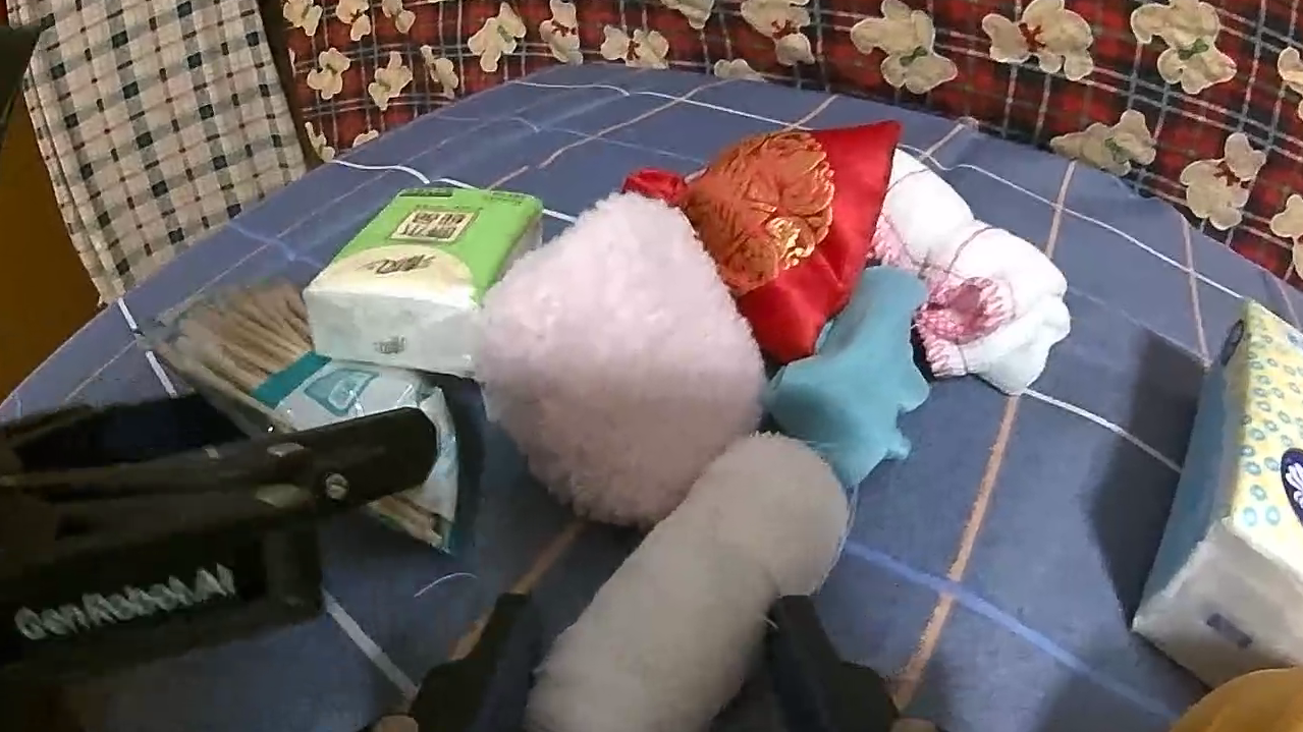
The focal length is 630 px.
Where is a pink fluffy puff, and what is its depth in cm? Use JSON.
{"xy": [621, 367], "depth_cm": 13.6}
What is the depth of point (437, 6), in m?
0.54
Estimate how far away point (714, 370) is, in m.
0.15
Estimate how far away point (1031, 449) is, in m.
0.17
